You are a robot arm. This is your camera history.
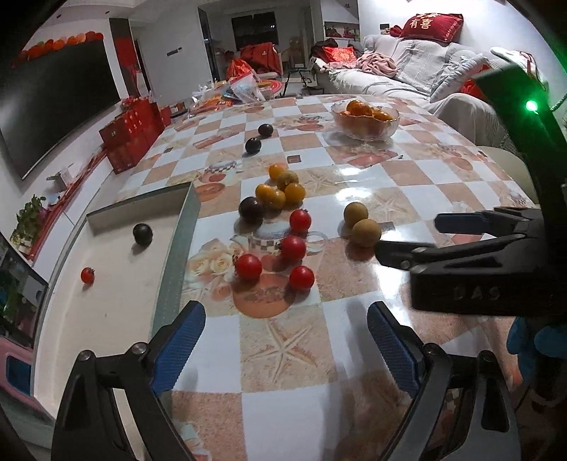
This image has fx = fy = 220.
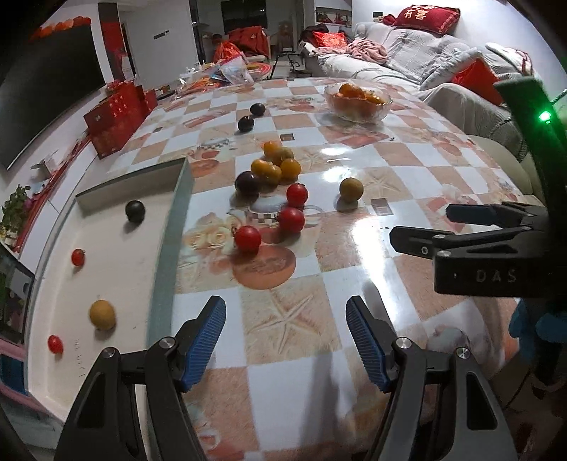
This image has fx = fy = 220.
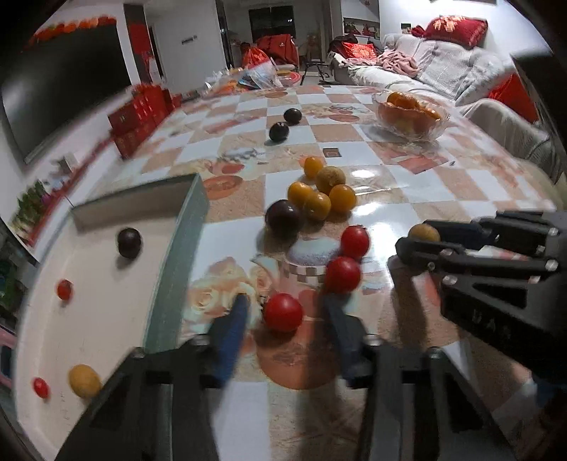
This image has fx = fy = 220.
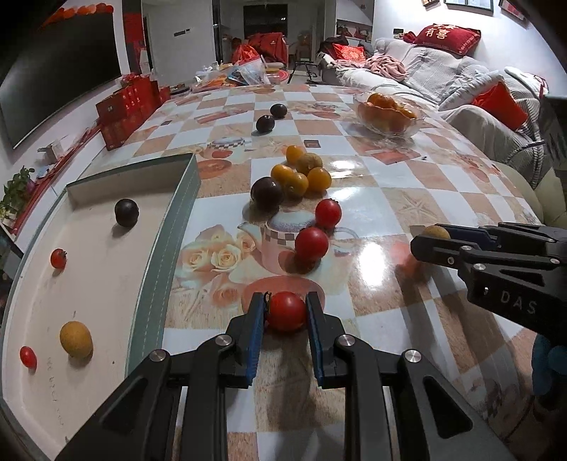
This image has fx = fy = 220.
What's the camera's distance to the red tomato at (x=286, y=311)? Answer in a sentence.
Seen from the camera, the red tomato at (x=286, y=311) lies at a depth of 4.3 in.
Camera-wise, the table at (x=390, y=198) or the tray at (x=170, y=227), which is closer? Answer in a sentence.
Weighing the table at (x=390, y=198) against the tray at (x=170, y=227) for camera distance, the nearer is the tray.
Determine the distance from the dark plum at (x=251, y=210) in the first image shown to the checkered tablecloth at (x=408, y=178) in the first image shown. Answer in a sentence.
The distance of the dark plum at (x=251, y=210) in the first image shown from the checkered tablecloth at (x=408, y=178) in the first image shown is about 8.4 in.
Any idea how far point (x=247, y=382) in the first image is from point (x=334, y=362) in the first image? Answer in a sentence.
The Euclidean distance from point (x=247, y=382) in the first image to point (x=334, y=362) in the first image measures 2.5 in.
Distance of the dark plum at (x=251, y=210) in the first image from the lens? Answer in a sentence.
From where the picture was taken, the dark plum at (x=251, y=210) in the first image is about 8.5 in away.
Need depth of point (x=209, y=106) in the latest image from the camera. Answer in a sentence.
The range from the camera to point (x=209, y=106) in the latest image is 15.4 in.
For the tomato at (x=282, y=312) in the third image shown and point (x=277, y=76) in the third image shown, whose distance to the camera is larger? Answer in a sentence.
Of the tomato at (x=282, y=312) in the third image shown and point (x=277, y=76) in the third image shown, the one with the larger depth is point (x=277, y=76) in the third image shown.
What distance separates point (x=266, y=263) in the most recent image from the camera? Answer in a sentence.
The estimated depth of point (x=266, y=263) in the most recent image from the camera is 6.0 in.
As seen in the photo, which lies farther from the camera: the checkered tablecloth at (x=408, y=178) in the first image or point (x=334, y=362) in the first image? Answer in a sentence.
Of the checkered tablecloth at (x=408, y=178) in the first image and point (x=334, y=362) in the first image, the one farther from the camera is the checkered tablecloth at (x=408, y=178) in the first image.
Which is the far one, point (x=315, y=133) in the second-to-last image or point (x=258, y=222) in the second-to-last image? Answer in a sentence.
Of point (x=315, y=133) in the second-to-last image and point (x=258, y=222) in the second-to-last image, the one farther from the camera is point (x=315, y=133) in the second-to-last image.
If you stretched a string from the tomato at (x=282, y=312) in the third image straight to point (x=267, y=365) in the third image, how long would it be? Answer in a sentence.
The vector from the tomato at (x=282, y=312) in the third image to point (x=267, y=365) in the third image has a length of 1.3 in.
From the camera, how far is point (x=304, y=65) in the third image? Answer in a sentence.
Point (x=304, y=65) in the third image lies at roughly 83.4 in from the camera.
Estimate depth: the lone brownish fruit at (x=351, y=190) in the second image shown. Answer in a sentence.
Seen from the camera, the lone brownish fruit at (x=351, y=190) in the second image shown lies at a depth of 7.9 in.
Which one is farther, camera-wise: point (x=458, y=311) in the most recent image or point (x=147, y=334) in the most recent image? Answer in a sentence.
Depth comparison of point (x=458, y=311) in the most recent image and point (x=147, y=334) in the most recent image: the farther is point (x=458, y=311) in the most recent image.
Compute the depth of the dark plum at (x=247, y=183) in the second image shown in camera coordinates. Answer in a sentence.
The range from the camera to the dark plum at (x=247, y=183) in the second image shown is 8.3 in.
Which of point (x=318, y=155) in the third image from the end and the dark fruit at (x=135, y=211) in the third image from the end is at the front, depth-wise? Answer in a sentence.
Point (x=318, y=155) in the third image from the end and the dark fruit at (x=135, y=211) in the third image from the end differ in depth, and the closer of them is the dark fruit at (x=135, y=211) in the third image from the end.
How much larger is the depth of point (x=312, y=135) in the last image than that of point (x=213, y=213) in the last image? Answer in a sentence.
The depth of point (x=312, y=135) in the last image exceeds that of point (x=213, y=213) in the last image by 3.9 in.
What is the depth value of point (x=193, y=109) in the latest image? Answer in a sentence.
Looking through the camera, point (x=193, y=109) in the latest image is about 15.2 in away.
